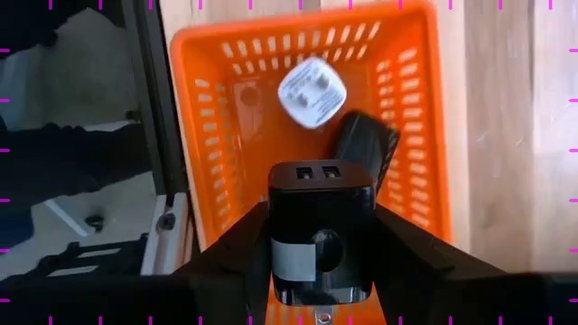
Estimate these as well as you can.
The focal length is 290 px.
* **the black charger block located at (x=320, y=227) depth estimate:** 8.4 cm
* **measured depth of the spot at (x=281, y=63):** 16.5 cm
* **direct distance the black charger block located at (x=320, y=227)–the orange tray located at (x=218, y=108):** 10.2 cm
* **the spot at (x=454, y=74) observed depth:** 18.7 cm
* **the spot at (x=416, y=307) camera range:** 6.7 cm
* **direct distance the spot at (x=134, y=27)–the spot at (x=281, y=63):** 9.4 cm
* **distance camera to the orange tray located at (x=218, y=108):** 16.0 cm
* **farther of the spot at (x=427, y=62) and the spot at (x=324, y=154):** The spot at (x=324, y=154)
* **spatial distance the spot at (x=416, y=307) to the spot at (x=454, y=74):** 16.8 cm
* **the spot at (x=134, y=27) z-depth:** 17.6 cm
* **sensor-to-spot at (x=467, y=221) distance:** 20.1 cm
